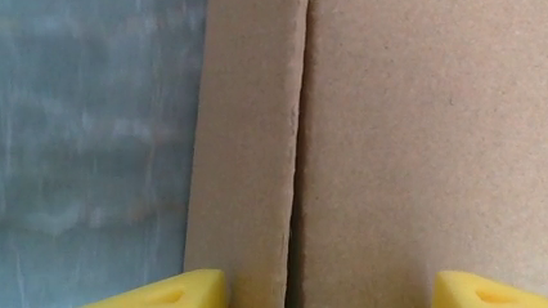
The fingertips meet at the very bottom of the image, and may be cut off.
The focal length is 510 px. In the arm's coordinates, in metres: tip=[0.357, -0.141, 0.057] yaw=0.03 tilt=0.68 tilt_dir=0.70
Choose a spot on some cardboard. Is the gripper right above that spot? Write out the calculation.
Cardboard: pixel (471, 61)
Where the gripper would land: (329, 295)
Offset right in the picture: about 0.027 m
Offset up in the picture: about 0.042 m
Picture right, in the arm's axes = (cos(yaw), sin(yaw)) = (cos(0.03), sin(0.03)) = (1.000, 0.030)
Picture up, in the arm's axes = (-sin(yaw), cos(yaw)) = (-0.030, 1.000)
Move = offset right * picture right + offset up * picture up = 0.027 * (1.000, 0.030) + 0.042 * (-0.030, 1.000) = (0.026, 0.043) m
Goal = tip + move = (0.357, -0.141) + (0.026, 0.043) = (0.383, -0.098) m
Length of the move = sqrt(0.026^2 + 0.043^2) = 0.050 m
Lined up (within 0.02 m)? 0.050 >= 0.02, so no
